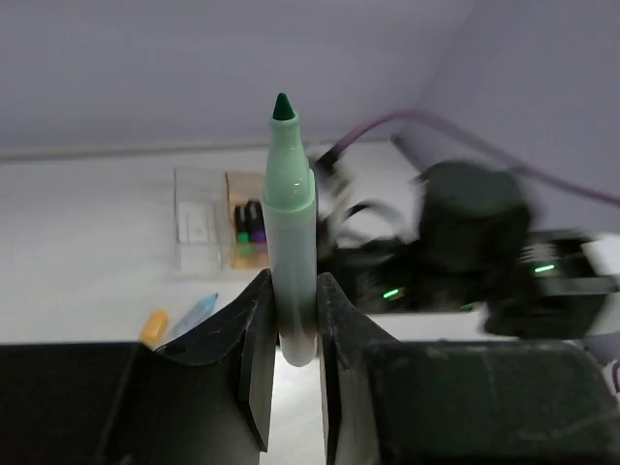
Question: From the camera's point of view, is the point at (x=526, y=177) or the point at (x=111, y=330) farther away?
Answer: The point at (x=526, y=177).

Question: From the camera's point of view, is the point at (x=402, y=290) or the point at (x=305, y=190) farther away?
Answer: The point at (x=402, y=290).

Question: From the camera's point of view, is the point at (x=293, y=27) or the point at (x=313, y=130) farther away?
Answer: The point at (x=313, y=130).

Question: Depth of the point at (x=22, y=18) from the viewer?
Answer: 48 cm.

